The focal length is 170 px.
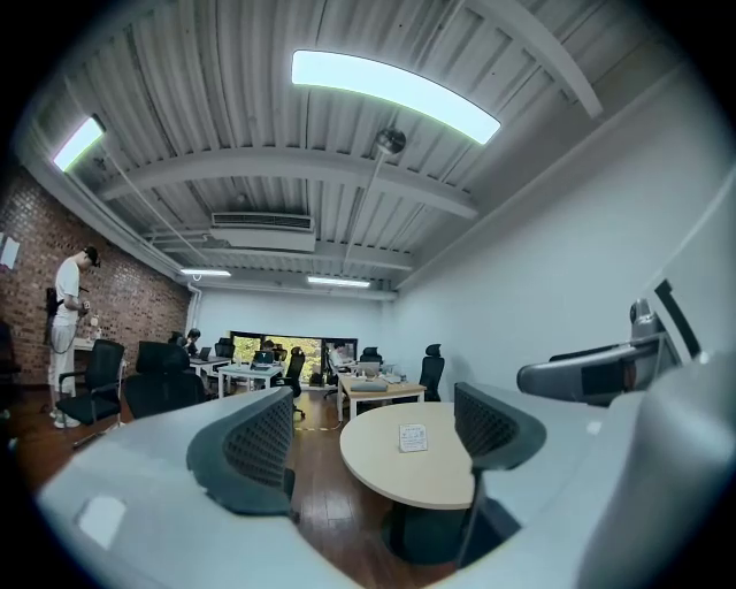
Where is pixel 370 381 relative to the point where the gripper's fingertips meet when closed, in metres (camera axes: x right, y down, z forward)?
(-0.043, 0.883, 1.812)

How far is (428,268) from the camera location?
9.817ft

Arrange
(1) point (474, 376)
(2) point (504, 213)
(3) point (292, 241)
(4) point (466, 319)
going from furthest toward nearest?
(3) point (292, 241), (4) point (466, 319), (1) point (474, 376), (2) point (504, 213)

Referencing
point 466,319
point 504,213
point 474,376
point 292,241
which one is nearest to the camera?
point 504,213

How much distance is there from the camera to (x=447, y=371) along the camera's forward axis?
231.8cm

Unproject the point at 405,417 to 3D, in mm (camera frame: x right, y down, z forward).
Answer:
(194, 716, 951)

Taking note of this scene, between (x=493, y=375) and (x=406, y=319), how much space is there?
2.246 m

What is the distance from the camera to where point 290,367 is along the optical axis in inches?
101.60

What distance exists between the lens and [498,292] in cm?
163.5

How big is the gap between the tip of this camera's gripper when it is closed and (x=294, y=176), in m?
1.858

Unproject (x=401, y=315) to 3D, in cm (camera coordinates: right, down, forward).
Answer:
(63.9, 33.6, 392.1)

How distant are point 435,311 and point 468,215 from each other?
1.520 meters

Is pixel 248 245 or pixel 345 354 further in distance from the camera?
pixel 345 354

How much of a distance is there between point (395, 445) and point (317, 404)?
116.09 inches

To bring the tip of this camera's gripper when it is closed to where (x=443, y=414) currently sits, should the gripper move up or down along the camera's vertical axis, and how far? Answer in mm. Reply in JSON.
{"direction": "down", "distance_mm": 664}

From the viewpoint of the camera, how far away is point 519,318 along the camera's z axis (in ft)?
4.533

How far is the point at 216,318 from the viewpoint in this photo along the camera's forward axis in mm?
3642

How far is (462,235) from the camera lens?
2.023 m

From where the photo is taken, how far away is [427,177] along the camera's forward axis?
1610mm

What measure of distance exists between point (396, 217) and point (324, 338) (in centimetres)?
342.4

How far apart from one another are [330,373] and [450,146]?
14.499 feet

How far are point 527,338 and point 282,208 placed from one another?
3233mm

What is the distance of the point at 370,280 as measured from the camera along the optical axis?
15.424 ft

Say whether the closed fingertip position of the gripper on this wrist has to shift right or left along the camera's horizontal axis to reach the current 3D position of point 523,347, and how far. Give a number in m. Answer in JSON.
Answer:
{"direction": "right", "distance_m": 1.391}

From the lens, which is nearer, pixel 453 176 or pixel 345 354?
pixel 453 176

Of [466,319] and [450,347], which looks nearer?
[466,319]

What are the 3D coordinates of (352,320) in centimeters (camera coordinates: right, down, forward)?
(-57.4, 52.0, 462.8)
